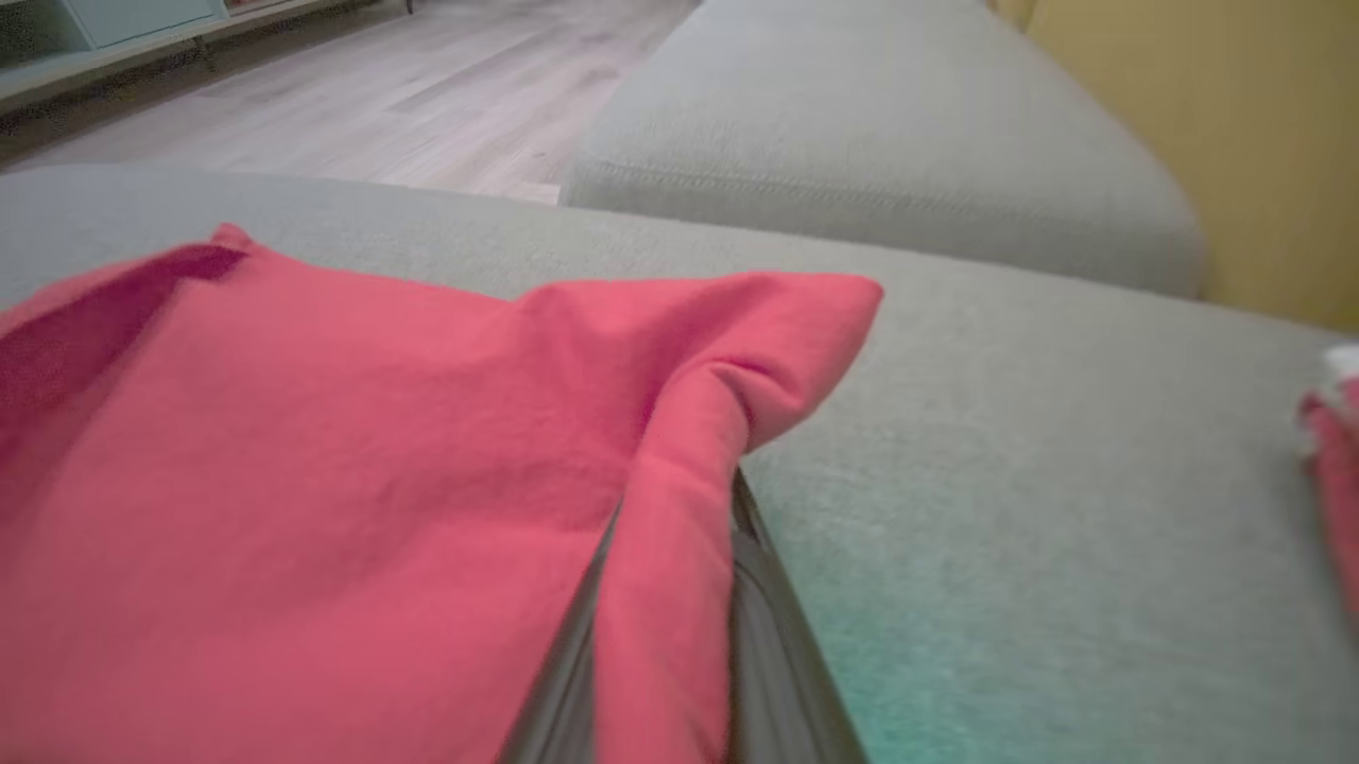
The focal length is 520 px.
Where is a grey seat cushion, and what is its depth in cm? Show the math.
Position in the image: (856, 120)
Edges: (625, 82), (1156, 161)
Size in pixels = sqrt((1156 - 625)**2 + (161 - 82)**2) = 537 px
Real size ~ 48.9 cm
Distance from the camera = focal length * real size / size in pixels = 520 * 48.9 / 537 = 47.4 cm
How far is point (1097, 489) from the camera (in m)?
0.154
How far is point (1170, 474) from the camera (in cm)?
16.0
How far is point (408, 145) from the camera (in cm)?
127.7
